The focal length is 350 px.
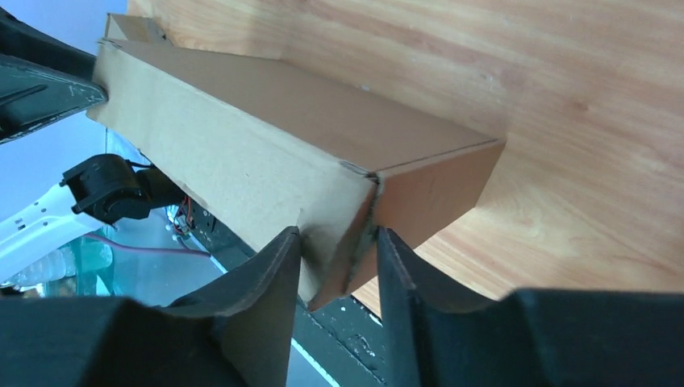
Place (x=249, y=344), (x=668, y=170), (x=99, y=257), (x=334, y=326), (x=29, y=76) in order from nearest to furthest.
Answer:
1. (x=249, y=344)
2. (x=668, y=170)
3. (x=29, y=76)
4. (x=334, y=326)
5. (x=99, y=257)

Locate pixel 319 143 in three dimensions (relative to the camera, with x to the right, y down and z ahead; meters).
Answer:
(-0.008, -0.020, 0.146)

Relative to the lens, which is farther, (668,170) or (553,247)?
(553,247)

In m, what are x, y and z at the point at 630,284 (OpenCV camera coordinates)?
(0.199, 0.063, 0.233)

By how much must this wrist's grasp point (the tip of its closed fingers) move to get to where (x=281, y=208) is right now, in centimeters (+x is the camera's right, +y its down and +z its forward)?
(-1.9, -1.1, 0.2)

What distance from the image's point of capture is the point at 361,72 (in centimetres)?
33.3

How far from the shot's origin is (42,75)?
236 mm

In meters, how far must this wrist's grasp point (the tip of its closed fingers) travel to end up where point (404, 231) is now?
0.04

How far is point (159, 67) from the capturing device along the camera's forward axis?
0.21 metres

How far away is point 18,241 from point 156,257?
0.28m

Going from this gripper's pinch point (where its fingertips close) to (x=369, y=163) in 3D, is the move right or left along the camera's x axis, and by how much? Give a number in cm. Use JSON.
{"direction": "right", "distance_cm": 1.8}

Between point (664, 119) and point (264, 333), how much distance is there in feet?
0.86

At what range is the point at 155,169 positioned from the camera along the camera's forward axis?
20.46 inches

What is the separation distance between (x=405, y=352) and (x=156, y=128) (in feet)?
0.67

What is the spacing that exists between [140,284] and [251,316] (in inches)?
32.91

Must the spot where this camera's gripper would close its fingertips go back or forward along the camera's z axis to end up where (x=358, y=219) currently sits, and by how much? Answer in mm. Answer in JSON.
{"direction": "back", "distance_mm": 18}

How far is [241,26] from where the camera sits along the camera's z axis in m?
0.42

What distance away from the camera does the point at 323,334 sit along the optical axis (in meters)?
0.42

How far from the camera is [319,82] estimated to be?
304 mm

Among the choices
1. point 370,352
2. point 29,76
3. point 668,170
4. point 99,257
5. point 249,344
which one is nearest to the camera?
point 249,344

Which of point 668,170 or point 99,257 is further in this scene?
point 99,257

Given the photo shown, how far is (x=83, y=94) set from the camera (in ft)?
0.82

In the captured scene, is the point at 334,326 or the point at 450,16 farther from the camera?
the point at 334,326

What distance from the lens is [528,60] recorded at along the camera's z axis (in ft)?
0.81

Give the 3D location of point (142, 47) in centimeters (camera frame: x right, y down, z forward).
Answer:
(-15.1, -11.1, 26.3)

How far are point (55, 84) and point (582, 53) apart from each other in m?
0.36

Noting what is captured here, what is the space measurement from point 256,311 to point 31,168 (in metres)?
0.83
